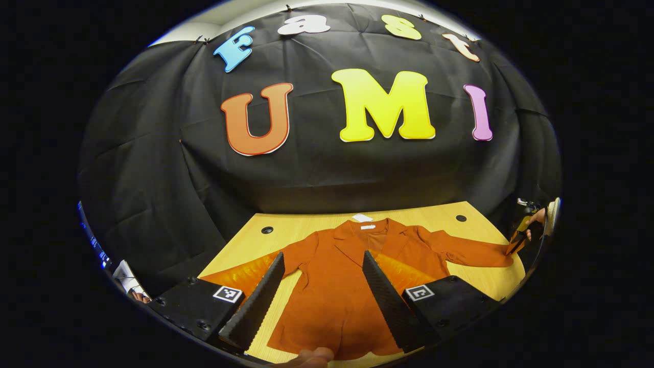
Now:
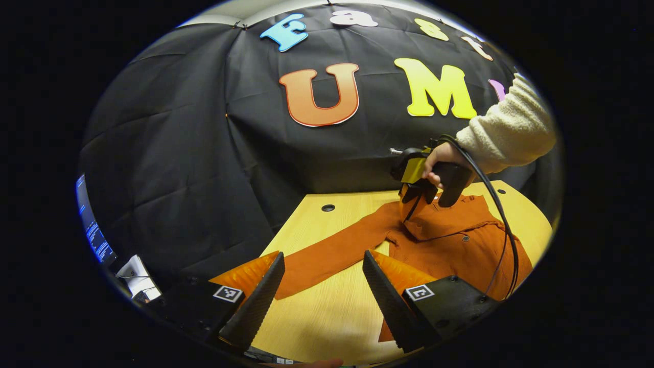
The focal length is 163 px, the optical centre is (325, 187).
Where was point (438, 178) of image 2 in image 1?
moved
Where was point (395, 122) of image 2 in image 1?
[327, 149]
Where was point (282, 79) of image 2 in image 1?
[223, 105]
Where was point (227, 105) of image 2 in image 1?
[180, 131]
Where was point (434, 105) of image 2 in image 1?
[374, 126]
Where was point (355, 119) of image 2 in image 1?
[286, 147]
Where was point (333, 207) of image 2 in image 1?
[271, 230]
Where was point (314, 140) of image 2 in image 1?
[250, 169]
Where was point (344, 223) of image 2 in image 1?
[275, 247]
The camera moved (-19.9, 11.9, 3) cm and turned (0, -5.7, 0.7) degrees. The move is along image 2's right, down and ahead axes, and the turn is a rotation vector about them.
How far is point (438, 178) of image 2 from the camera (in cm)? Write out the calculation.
In image 1: it moved, so can't triangulate
Depth ≈ 23.2 cm
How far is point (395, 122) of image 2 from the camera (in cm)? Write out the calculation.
In image 1: (327, 149)
Lens distortion: too large to triangulate
Depth ≈ 51.3 cm
